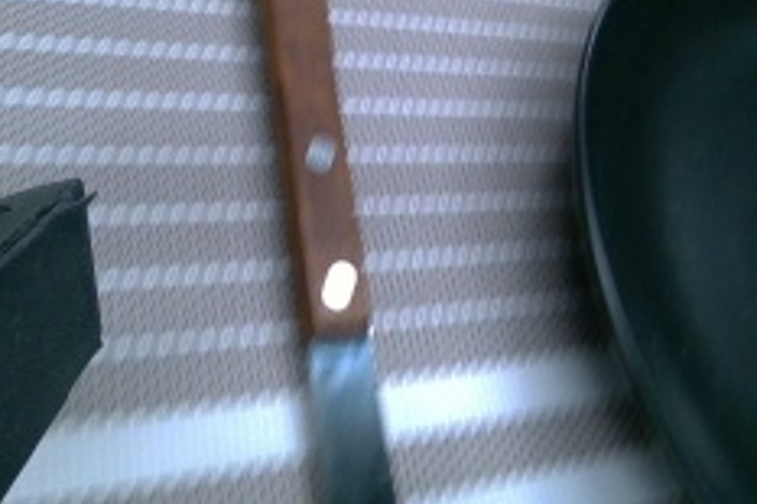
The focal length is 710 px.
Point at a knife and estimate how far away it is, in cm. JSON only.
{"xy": [323, 265], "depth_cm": 14.2}
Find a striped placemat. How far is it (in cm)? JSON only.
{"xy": [89, 82], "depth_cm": 14.8}
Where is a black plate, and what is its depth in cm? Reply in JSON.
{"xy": [726, 151], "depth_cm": 20.0}
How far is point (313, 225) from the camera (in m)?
0.145
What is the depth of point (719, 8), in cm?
21.2
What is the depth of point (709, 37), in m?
0.210
